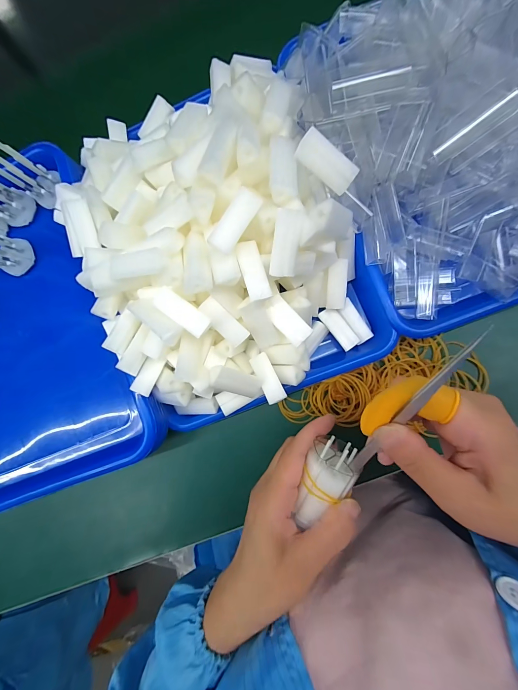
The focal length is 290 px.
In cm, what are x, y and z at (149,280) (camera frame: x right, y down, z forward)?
(-8.9, -5.3, 23.5)

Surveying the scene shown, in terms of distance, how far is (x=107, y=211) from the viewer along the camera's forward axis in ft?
0.842

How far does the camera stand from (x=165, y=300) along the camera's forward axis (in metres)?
0.219

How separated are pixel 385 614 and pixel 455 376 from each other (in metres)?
0.202

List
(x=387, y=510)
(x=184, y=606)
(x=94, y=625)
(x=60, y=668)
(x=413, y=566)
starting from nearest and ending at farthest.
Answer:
(x=413, y=566)
(x=184, y=606)
(x=387, y=510)
(x=60, y=668)
(x=94, y=625)

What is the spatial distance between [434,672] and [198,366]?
23.7cm

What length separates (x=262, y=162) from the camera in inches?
8.09

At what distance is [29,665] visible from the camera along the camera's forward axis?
2.005 ft

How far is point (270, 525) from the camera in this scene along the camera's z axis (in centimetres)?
19.6

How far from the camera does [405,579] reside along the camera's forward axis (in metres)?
0.200

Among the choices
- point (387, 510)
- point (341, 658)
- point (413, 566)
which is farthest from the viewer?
point (387, 510)

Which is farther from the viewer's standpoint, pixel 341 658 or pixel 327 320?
pixel 327 320

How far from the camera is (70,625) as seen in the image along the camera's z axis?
2.400 ft

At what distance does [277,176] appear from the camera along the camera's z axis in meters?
0.195

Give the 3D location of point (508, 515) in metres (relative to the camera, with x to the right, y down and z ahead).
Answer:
(0.128, 0.088, 0.148)

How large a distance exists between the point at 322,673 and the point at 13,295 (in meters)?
0.425

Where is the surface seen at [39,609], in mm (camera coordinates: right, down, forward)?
(-493, 595, 646)

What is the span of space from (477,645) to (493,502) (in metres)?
0.089

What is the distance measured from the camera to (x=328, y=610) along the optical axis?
0.196 m

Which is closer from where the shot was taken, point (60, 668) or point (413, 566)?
point (413, 566)

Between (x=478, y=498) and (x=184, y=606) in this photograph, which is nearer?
(x=478, y=498)

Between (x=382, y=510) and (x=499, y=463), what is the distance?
0.625ft

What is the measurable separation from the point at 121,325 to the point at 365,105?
0.262m
